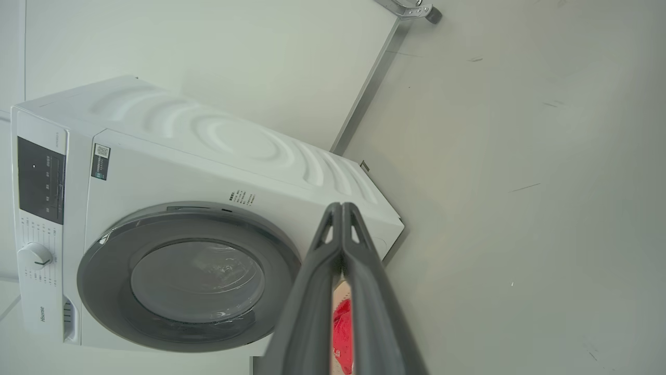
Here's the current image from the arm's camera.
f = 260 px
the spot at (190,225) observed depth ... 20 inches.
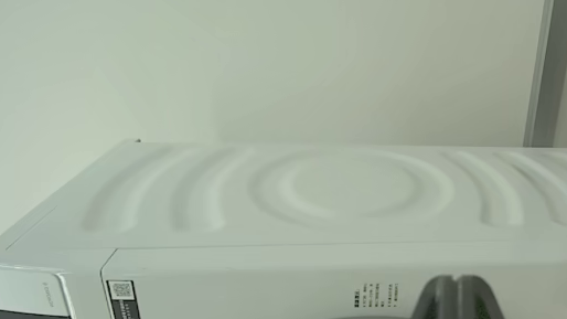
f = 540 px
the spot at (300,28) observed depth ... 31 inches.
